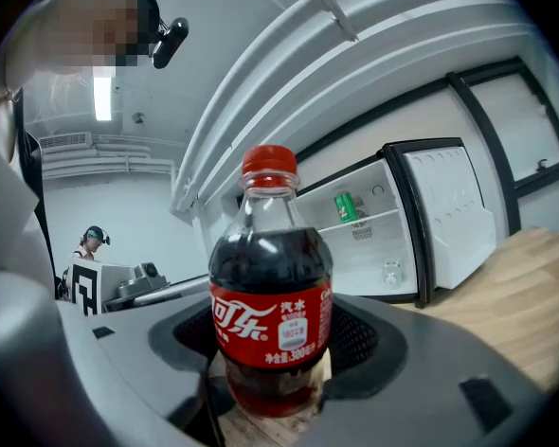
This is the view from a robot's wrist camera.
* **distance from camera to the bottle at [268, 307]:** 5.7 centimeters
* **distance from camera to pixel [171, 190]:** 193.3 centimeters
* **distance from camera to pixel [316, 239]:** 7.9 centimeters
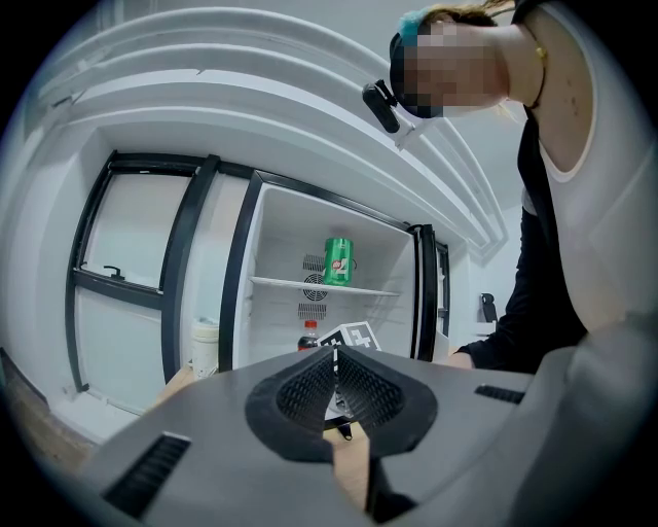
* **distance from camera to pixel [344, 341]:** 23.0 centimeters
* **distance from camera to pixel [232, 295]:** 19.2 centimeters
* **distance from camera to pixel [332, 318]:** 47.4 centimeters
